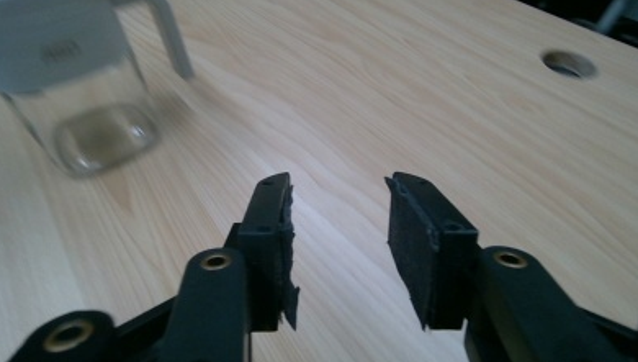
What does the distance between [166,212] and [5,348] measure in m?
0.10

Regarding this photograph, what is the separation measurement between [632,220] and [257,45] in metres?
0.33

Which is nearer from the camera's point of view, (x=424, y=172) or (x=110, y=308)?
(x=110, y=308)

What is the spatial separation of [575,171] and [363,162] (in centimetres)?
15.2

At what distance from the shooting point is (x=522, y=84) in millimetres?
322

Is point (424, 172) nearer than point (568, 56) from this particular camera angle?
Yes

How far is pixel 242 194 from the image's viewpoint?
0.757 ft

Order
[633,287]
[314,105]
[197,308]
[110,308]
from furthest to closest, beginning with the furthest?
[314,105]
[633,287]
[110,308]
[197,308]

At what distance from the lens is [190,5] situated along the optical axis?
38.9 centimetres

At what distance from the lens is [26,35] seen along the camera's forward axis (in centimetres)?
16.0

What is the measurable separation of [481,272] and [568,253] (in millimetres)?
190

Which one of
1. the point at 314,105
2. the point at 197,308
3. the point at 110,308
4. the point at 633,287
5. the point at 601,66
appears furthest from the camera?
the point at 601,66

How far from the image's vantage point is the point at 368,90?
1.003 feet

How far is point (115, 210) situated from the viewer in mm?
218

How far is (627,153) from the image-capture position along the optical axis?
27.2 centimetres

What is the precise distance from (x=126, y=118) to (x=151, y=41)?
146 millimetres

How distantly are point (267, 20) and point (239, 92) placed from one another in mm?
126

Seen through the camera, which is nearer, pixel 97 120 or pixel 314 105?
pixel 97 120

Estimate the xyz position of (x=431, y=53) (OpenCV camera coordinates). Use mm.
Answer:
(110, -125, 349)

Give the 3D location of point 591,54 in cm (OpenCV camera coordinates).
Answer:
(27.4, -12.7, 36.0)

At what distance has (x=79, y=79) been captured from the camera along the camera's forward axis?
0.610 feet

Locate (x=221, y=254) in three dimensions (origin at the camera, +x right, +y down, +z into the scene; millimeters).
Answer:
(-19, 15, 71)

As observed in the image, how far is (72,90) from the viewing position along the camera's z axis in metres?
0.20
